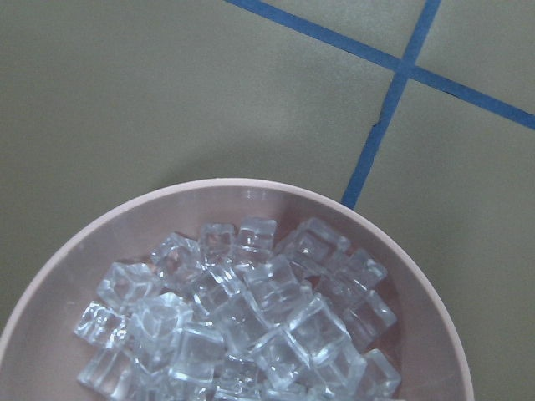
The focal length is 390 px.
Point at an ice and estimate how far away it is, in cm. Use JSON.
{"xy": [127, 283], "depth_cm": 20.4}
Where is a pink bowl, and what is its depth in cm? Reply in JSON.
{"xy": [43, 357], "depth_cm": 18.3}
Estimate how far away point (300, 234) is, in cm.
20.0
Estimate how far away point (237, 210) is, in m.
0.200
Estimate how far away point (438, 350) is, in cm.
17.0
